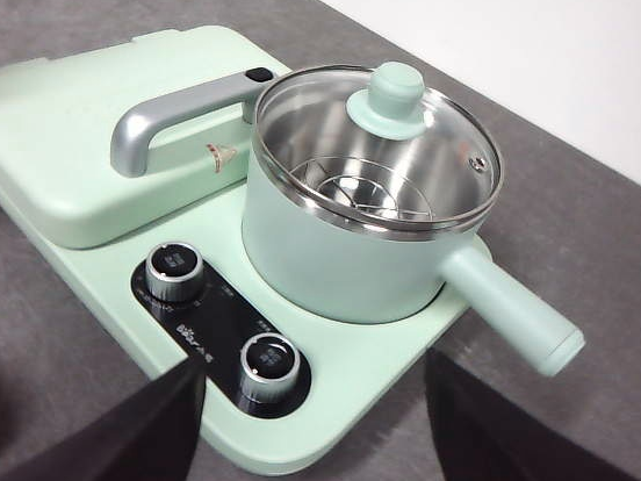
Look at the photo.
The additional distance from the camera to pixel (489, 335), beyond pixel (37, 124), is 7 centimeters.
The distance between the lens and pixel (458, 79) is 74 centimeters.
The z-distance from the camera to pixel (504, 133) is 65 centimeters.
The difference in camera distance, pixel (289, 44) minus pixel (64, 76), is 31 centimeters.
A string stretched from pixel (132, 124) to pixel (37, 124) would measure 8 centimeters.
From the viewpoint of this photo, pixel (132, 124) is 32 centimeters away.
